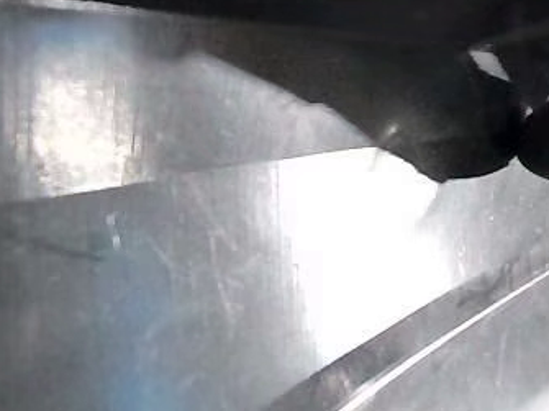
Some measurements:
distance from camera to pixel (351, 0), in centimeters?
It's about 10.4 cm away.
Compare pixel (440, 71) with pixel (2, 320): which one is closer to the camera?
Pixel (2, 320) is nearer the lens.
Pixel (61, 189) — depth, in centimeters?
Depth: 9.5 cm.
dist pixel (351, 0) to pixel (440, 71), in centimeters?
Looks like 3.4 cm.
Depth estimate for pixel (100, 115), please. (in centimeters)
Roughly 9.7 cm.
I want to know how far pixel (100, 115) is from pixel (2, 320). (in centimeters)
About 3.7 cm.
